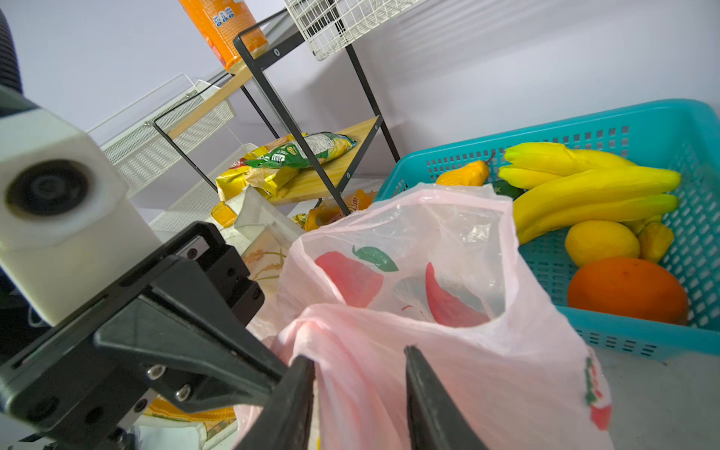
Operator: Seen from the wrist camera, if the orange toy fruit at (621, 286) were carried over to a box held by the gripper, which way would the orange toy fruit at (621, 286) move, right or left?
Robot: left
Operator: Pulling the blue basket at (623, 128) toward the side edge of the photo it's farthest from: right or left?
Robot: left
